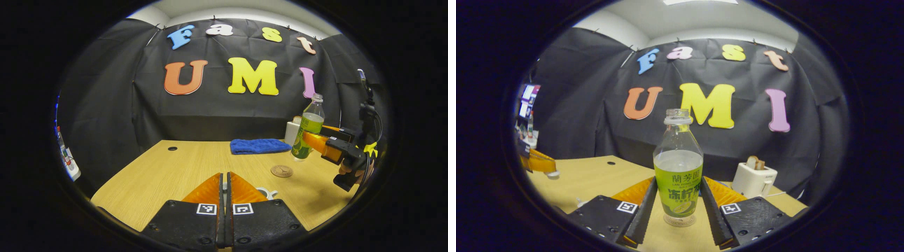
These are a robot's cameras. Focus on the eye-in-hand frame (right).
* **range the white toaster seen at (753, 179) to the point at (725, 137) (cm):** 32
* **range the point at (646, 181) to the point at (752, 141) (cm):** 59
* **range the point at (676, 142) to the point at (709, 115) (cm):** 56
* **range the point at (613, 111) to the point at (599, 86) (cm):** 43
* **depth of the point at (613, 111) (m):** 0.93
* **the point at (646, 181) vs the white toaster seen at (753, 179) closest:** point at (646, 181)
